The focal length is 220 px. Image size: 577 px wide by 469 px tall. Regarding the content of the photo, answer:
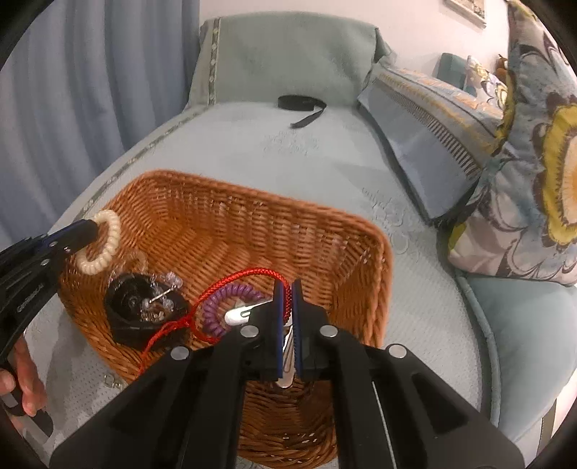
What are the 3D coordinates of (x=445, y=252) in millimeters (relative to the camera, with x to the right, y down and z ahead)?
(235, 27, 269)

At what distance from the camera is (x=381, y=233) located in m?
0.171

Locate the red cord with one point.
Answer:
(238,278)

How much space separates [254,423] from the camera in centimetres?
10.5

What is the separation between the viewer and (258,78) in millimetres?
751

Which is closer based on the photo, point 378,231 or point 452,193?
point 378,231

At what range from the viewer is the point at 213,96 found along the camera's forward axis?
0.795 meters

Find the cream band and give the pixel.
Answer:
[101,245]

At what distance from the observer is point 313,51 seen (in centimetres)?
66.9

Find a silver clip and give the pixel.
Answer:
[285, 364]

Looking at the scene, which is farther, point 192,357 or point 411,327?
point 411,327

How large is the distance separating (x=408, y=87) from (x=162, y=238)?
0.659 m

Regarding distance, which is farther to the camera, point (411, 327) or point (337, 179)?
point (337, 179)

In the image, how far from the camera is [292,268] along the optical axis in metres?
0.213

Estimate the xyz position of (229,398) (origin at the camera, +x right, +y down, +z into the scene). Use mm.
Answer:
(-16, 46, 48)

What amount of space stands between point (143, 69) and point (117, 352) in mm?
825

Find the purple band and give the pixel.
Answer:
[221,296]

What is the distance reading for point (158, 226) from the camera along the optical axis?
24.5 centimetres

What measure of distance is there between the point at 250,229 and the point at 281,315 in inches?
5.49

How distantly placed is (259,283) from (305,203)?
8.3 centimetres

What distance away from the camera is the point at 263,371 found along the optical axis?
0.212 ft
